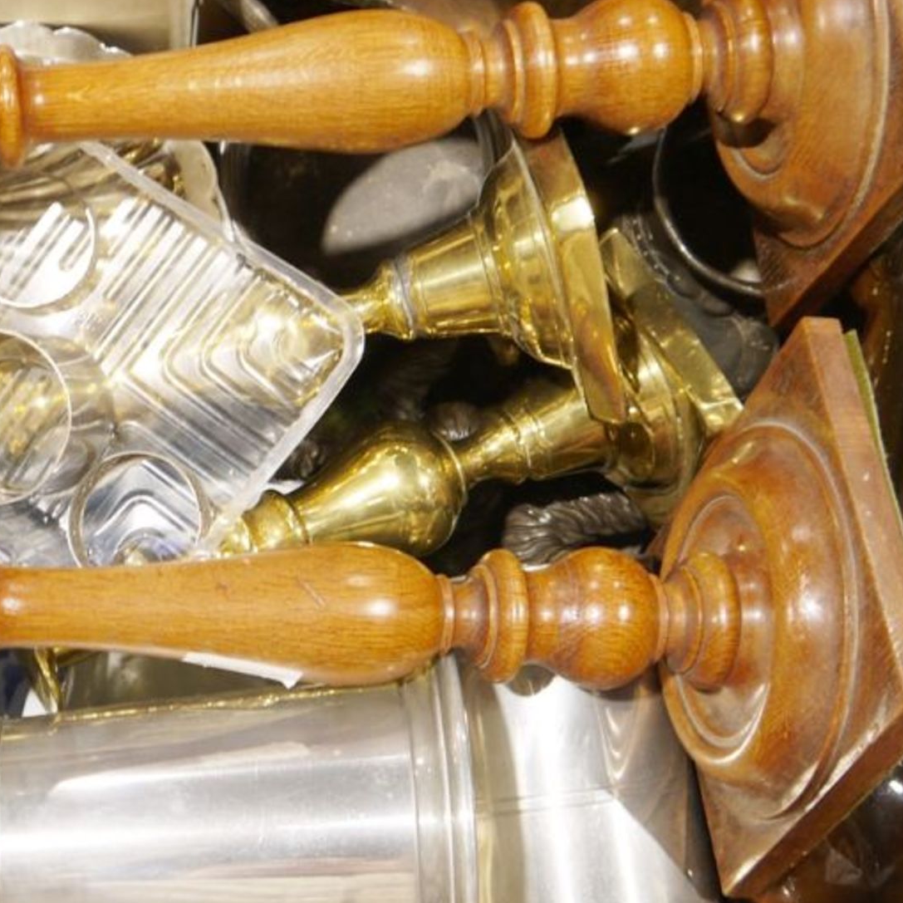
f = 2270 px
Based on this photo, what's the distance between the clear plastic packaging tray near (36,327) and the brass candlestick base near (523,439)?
12.6 centimeters.
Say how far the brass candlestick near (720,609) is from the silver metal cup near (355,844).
10.3 centimeters.
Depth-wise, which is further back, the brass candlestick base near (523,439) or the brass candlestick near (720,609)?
The brass candlestick base.
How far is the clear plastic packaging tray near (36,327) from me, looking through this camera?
57.8 centimeters.
